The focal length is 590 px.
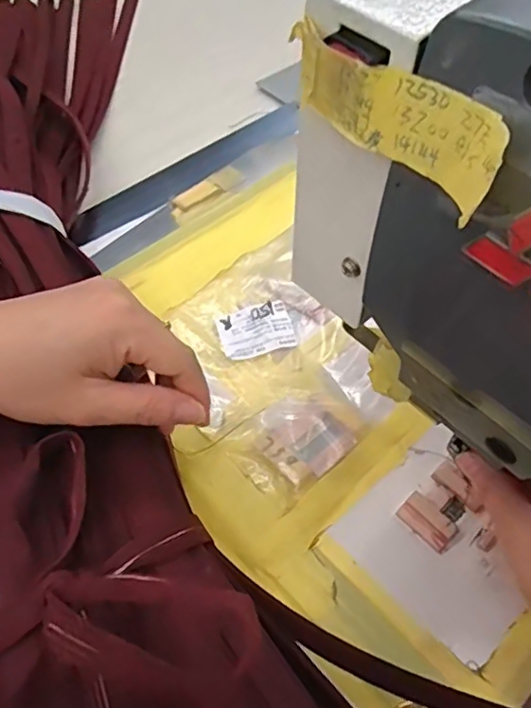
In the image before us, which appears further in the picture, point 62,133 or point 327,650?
point 62,133

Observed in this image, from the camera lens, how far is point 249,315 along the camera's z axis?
0.410 m

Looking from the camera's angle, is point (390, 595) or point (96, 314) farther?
point (390, 595)

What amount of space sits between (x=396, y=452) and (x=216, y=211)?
24.5 cm

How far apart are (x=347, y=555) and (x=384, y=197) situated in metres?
0.204

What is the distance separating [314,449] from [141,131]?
0.377 metres

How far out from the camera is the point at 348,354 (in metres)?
0.391

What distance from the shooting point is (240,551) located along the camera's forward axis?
12.49 inches

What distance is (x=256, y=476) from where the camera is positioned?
337 millimetres

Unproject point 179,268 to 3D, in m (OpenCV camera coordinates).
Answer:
(-0.064, -0.063, 0.444)

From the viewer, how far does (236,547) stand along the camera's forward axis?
319 mm

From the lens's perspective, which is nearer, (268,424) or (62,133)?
(268,424)

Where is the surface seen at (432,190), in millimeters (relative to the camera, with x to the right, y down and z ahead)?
(50, -49, 177)

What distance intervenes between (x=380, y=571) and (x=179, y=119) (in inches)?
17.85

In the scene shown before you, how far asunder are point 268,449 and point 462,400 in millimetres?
148

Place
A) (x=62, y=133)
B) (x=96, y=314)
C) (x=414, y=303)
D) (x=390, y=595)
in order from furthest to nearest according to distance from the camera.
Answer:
1. (x=62, y=133)
2. (x=390, y=595)
3. (x=96, y=314)
4. (x=414, y=303)

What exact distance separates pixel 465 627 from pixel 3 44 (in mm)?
710

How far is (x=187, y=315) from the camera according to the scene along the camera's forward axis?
416mm

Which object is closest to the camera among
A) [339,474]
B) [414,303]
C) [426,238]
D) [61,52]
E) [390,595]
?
[426,238]

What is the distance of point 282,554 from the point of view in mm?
314

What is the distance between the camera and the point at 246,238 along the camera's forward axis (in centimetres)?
45.4

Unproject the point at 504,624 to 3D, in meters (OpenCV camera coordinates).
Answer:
(0.124, 0.140, 0.294)

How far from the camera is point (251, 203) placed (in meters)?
0.477
